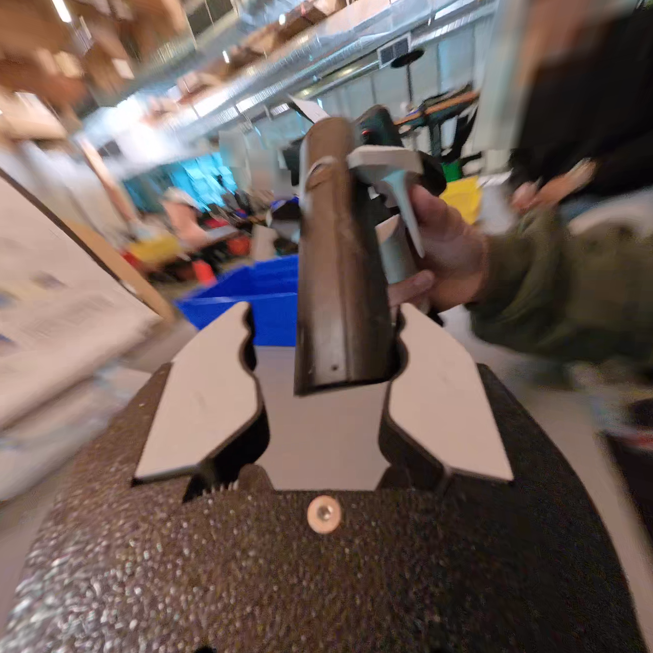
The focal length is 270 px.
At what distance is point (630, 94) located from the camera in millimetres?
769

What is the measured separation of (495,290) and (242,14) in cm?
419.7

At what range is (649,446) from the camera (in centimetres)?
23.1

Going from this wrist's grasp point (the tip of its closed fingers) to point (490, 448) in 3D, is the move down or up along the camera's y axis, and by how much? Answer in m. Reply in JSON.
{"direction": "down", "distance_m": 0.039}

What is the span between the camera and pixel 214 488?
6.4cm

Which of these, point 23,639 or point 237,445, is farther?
point 237,445

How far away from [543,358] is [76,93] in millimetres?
6957

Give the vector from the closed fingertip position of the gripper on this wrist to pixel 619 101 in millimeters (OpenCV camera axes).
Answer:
(838, -631, 639)

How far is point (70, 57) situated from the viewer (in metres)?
3.640

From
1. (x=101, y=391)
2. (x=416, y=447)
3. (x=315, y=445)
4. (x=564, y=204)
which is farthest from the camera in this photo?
(x=564, y=204)

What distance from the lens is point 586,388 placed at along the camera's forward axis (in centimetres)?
25.8

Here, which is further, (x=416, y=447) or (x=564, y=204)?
(x=564, y=204)

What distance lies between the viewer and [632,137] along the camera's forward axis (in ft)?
2.614

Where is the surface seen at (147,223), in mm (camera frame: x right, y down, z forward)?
(-1517, -876, 2325)

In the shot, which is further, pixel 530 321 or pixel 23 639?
pixel 530 321

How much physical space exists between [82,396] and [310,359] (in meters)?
0.587

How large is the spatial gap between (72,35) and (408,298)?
590.4cm

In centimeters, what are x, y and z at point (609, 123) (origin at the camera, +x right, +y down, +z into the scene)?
(83.2, -59.7, 80.4)

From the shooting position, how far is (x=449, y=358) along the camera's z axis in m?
0.090

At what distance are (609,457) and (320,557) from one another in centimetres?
29.0

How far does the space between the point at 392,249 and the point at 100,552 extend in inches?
8.20

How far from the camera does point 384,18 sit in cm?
431.9

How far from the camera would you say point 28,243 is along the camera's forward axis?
38.0 centimetres

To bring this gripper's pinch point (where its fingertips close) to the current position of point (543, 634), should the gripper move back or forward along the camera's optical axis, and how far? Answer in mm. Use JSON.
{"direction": "back", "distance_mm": 106}

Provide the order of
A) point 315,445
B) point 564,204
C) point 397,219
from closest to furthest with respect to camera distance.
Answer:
point 397,219
point 315,445
point 564,204

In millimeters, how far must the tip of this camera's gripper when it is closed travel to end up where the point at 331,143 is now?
88

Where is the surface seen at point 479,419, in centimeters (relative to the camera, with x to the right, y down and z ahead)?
(4.0, 2.4, 7.1)
